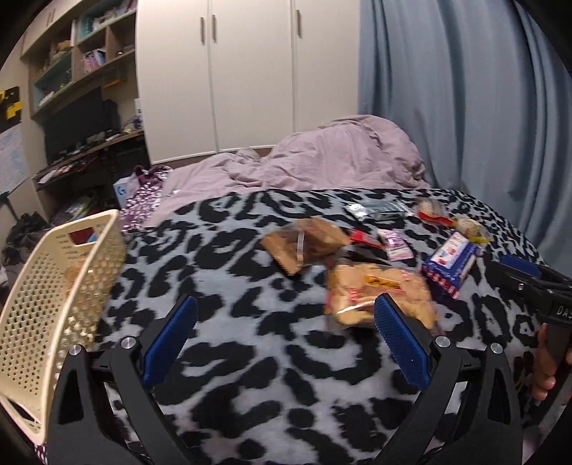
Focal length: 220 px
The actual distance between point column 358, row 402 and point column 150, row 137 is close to 144.2 cm.
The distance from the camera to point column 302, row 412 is 10.6 cm.
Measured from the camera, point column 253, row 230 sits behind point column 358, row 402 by 15.0 cm.
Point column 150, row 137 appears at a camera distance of 104.7 cm.
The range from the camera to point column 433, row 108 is 61.2 cm.
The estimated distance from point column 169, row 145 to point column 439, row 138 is 137.3 cm.
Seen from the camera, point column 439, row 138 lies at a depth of 63.9 cm.
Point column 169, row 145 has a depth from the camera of 110.3 cm.
